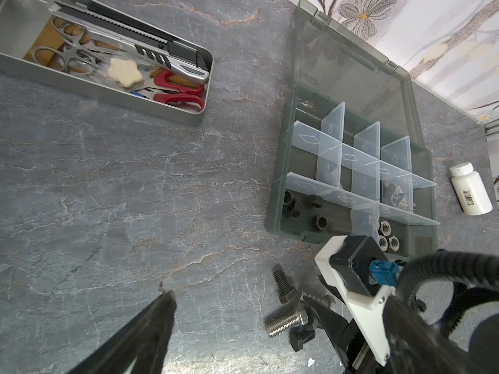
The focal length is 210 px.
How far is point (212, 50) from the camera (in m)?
0.287
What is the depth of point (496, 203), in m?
0.571
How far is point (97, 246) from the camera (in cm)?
19.6
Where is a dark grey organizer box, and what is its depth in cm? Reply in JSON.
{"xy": [341, 70], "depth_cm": 39.3}
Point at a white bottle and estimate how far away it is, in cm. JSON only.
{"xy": [467, 183], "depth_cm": 45.5}
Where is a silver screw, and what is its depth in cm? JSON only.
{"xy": [293, 318], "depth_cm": 24.7}
